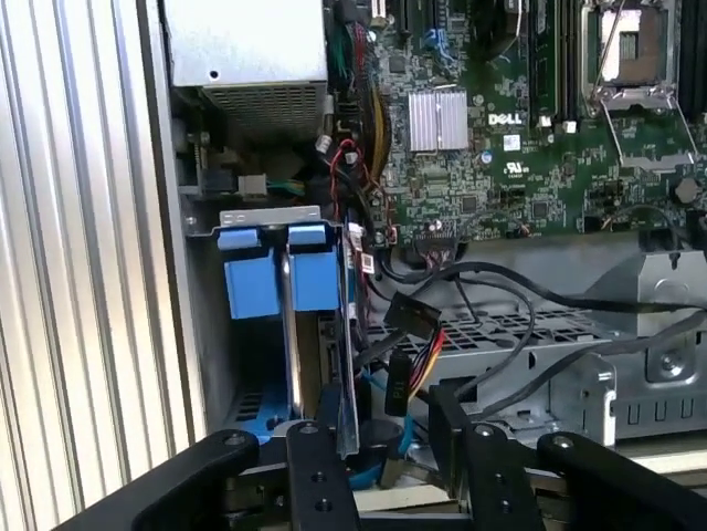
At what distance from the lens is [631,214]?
0.351 m

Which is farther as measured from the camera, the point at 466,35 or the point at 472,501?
the point at 466,35

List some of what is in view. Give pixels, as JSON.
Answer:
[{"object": "blue wire", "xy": [407, 436]}]

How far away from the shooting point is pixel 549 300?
339 millimetres

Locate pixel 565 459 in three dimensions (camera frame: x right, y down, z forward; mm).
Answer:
(48, 43, 98)

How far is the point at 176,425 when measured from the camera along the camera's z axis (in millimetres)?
368

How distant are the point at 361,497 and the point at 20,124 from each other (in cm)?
35.4

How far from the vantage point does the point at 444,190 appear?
13.18 inches

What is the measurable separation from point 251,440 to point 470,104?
11.80 inches

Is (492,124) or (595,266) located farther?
(595,266)

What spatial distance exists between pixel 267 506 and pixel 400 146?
0.275m

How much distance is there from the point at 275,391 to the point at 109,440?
189mm

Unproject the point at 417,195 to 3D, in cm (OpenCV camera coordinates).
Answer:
(4.7, -5.7, 33.2)

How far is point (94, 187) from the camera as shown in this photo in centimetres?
33.5

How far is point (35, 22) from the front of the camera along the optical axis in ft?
1.032

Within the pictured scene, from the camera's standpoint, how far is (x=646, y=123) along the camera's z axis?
34.3 centimetres

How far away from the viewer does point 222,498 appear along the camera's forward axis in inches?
3.92

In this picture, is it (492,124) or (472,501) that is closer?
(472,501)
